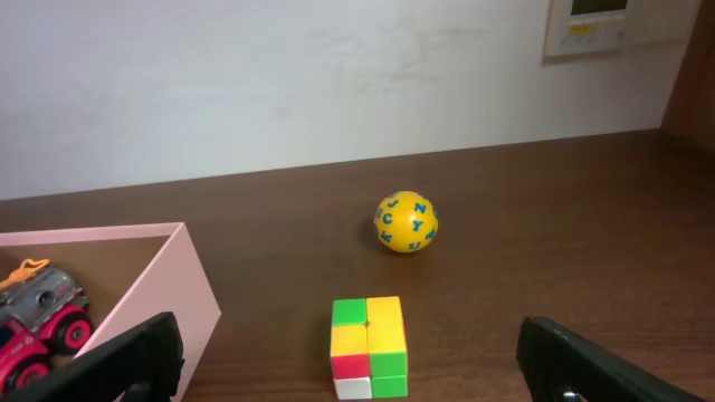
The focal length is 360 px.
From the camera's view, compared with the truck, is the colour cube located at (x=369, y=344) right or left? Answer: Right.
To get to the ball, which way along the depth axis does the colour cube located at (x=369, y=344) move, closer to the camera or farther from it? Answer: Farther.
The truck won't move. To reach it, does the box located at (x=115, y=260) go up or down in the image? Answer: Down.
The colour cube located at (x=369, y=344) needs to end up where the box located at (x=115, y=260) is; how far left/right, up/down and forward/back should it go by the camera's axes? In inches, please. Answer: Left: 8.1 inches / up: 1.7 inches / forward: 2.4 inches.
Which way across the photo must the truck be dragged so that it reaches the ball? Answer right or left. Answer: Right.
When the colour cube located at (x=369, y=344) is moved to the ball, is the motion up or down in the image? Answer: Up.
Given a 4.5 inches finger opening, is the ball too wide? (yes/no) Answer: No.
